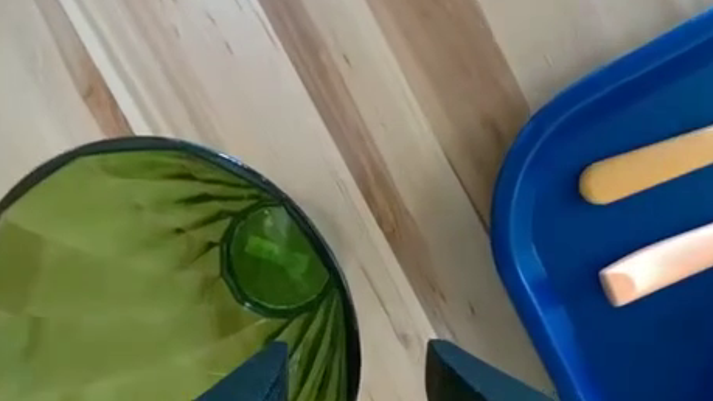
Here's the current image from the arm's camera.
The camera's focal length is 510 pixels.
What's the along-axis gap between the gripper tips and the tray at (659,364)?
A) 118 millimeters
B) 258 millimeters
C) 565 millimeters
A) 118 millimeters
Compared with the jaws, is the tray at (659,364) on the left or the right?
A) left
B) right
B) right
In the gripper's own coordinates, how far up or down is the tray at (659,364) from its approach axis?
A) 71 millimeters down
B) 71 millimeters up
A) 71 millimeters down
